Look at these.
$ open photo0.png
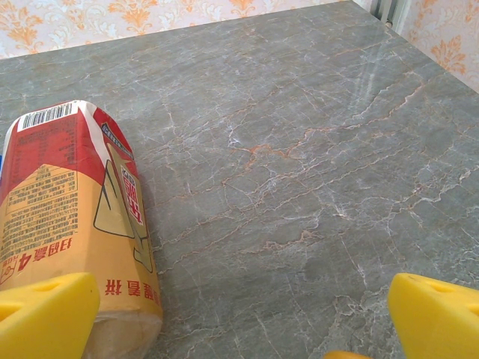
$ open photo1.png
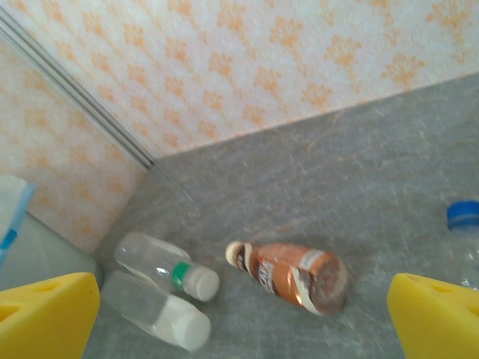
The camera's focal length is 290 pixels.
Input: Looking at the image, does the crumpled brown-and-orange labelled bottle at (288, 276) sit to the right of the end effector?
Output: yes
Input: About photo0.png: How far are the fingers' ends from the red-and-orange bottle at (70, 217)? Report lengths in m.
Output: 0.080
